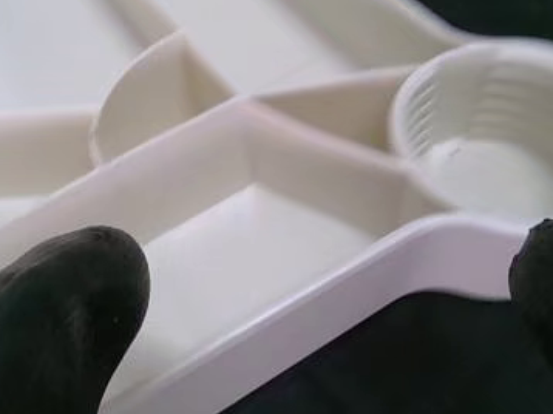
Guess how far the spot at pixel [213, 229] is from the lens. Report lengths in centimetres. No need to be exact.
approx. 16 cm
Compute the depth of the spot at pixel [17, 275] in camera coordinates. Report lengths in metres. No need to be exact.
approx. 0.08 m
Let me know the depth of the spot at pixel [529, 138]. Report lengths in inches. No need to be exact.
approx. 7 in
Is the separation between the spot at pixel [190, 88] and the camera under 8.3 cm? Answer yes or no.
no
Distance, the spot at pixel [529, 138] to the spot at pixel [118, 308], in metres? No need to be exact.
approx. 0.13 m
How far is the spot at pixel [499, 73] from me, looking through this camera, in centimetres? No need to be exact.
approx. 17 cm
